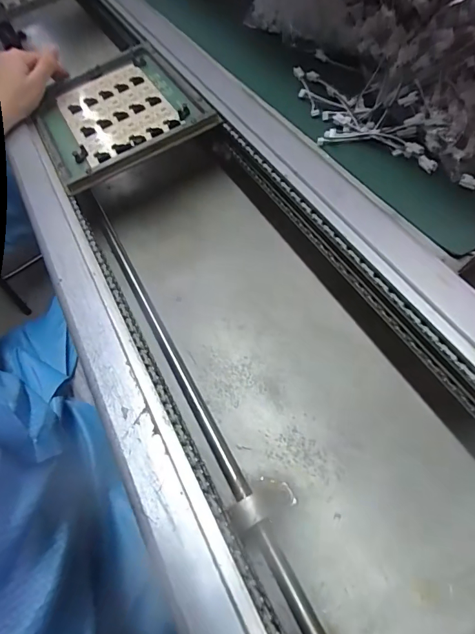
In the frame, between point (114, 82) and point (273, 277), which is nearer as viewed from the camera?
point (273, 277)

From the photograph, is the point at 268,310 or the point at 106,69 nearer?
the point at 268,310

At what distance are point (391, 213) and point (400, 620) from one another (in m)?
0.340

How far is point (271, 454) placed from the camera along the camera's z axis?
1.253 feet

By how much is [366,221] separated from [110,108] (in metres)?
0.384

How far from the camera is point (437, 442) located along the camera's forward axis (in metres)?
0.357

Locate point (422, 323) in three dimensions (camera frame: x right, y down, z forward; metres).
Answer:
(0.149, 0.005, 0.316)

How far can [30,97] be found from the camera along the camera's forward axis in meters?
0.504

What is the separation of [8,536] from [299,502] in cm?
23.0

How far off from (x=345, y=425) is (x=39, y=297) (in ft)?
3.800

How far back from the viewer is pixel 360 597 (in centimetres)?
31.6

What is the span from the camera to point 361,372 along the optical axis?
401 mm

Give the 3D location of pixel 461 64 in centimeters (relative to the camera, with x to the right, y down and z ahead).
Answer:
(21.7, -24.4, 38.0)

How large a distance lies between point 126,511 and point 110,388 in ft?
0.754

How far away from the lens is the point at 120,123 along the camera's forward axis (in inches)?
19.89

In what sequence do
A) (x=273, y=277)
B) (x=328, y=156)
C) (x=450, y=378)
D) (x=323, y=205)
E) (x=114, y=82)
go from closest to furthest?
1. (x=450, y=378)
2. (x=323, y=205)
3. (x=328, y=156)
4. (x=273, y=277)
5. (x=114, y=82)

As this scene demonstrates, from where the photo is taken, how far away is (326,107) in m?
0.446

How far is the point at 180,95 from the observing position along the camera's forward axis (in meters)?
0.509

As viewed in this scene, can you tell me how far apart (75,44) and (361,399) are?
3.301 ft

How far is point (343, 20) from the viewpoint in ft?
1.564

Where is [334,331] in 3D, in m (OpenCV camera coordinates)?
(0.106, 0.016, 0.430)

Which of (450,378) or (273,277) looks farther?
(273,277)

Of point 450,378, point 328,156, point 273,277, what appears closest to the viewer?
point 450,378
